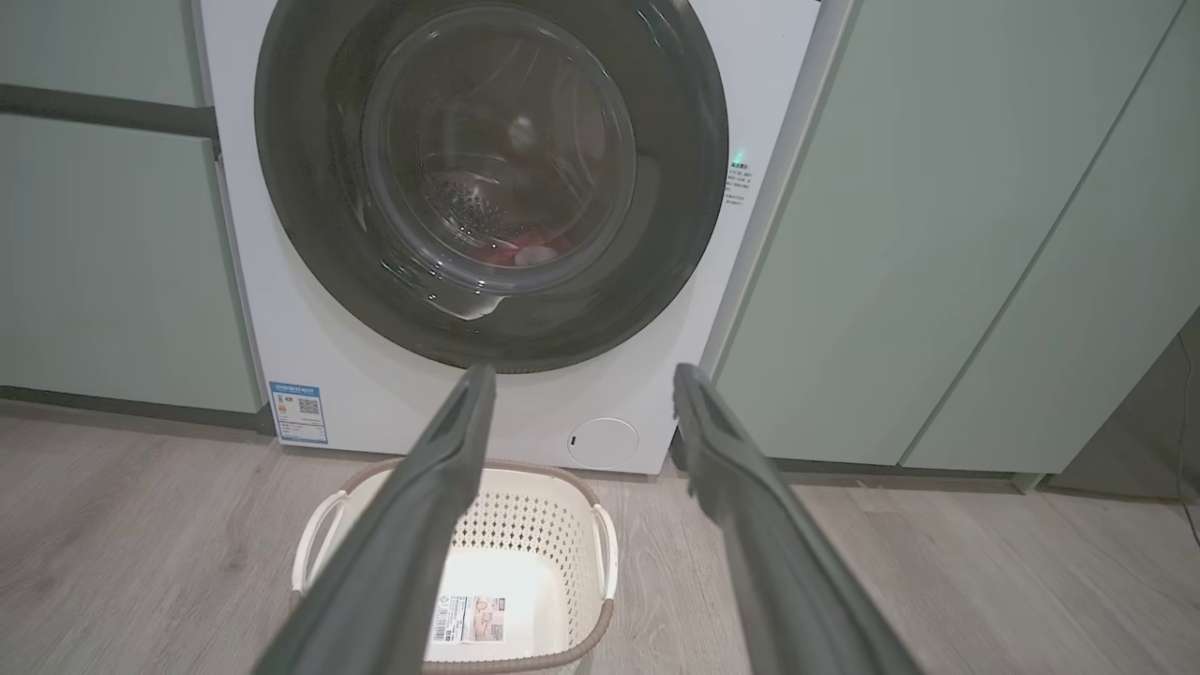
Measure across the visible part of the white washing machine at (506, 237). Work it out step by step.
Actual size ≈ 61.4 cm
Edges: (234, 237), (742, 237)
Size in the image = 742 - 234 = 508 px
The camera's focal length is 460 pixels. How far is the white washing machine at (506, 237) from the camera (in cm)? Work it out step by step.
Depth = focal length · actual size / size in the image = 460 · 61.4 / 508 = 55.6 cm
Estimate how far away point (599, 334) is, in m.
0.586
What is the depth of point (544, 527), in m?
0.613
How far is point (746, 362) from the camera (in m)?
0.686
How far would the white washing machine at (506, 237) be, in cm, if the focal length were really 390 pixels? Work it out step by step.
Depth = focal length · actual size / size in the image = 390 · 61.4 / 508 = 47.1 cm
